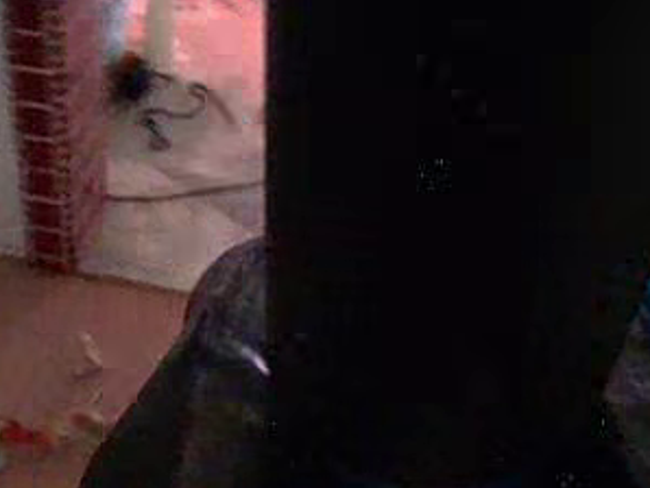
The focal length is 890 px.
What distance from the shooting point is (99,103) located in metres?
1.244

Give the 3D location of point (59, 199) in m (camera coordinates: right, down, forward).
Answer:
(-0.351, -0.060, 1.178)

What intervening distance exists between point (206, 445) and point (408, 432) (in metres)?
0.014

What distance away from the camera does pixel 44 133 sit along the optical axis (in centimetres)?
111.8

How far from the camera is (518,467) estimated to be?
2.61 inches

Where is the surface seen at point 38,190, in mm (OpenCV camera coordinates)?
(-380, -72, 1176)

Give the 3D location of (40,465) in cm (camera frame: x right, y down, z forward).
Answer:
(-31.6, 24.6, 99.5)

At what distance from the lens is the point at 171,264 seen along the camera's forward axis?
1295mm

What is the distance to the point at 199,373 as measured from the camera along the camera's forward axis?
2.64 inches

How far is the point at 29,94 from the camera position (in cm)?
108.6

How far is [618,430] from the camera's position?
0.065m

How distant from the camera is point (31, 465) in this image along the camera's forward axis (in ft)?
3.259

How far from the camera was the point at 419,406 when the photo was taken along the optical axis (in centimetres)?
6.3
